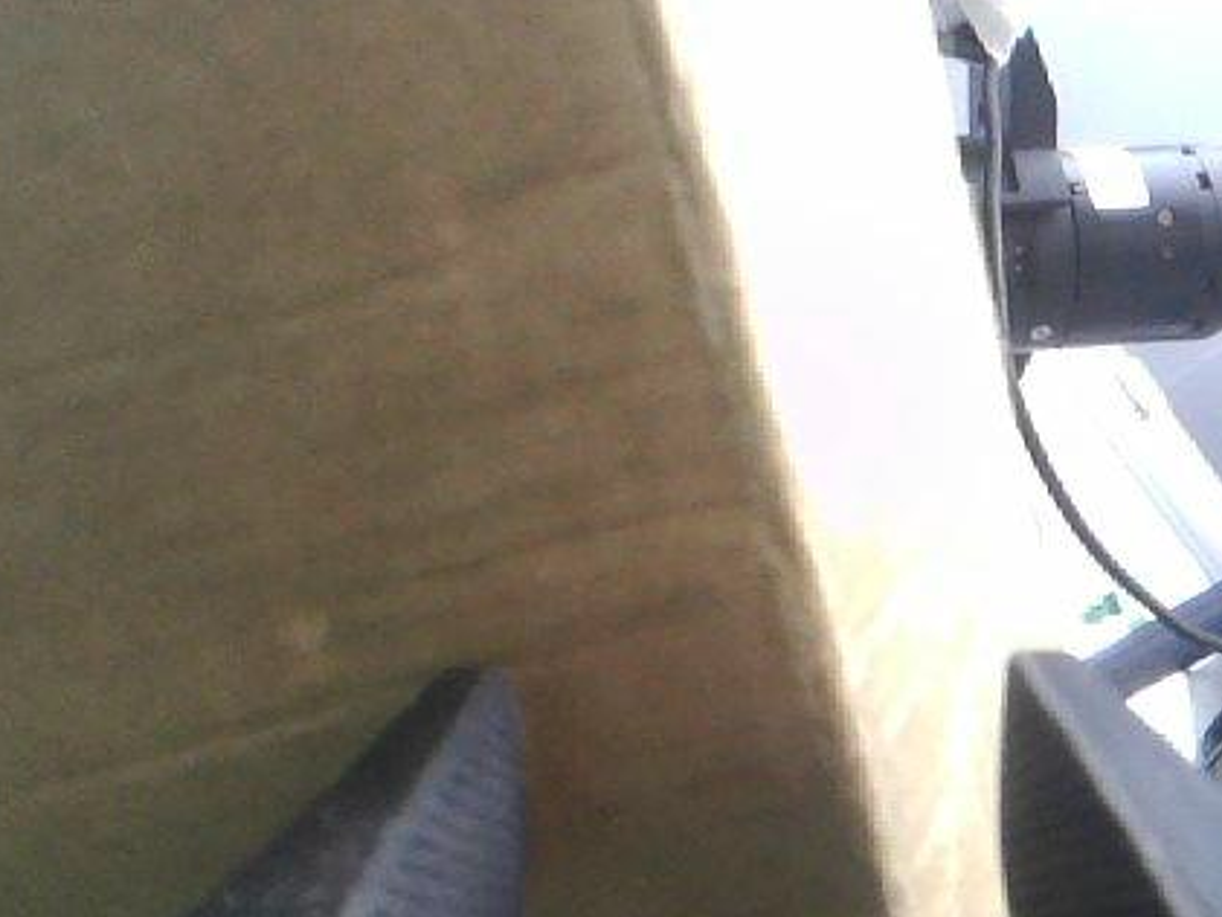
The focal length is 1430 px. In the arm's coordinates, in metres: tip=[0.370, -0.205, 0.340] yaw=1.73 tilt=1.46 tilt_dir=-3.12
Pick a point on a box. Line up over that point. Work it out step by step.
Box: pixel (210, 282)
Spot straight below the gripper: (764, 760)
Gap right in the picture ≈ -0.056 m
Gap up in the picture ≈ 0.015 m
Picture right, in the arm's axes = (cos(yaw), sin(yaw)) = (cos(1.73), sin(1.73)) = (-0.159, 0.987)
Picture up, in the arm's axes = (-sin(yaw), cos(yaw)) = (-0.987, -0.159)
Move = gap right × picture right + gap up × picture up = -0.056 × (-0.159, 0.987) + 0.015 × (-0.987, -0.159) = (-0.006, -0.058) m
Target = tip + move = (0.370, -0.205) + (-0.006, -0.058) = (0.364, -0.263) m
Length of the move = √((-0.006)² + (-0.058)²) = 0.058 m
Lined up to begin with (within 0.02 m)? 0.058 ≥ 0.02, so no
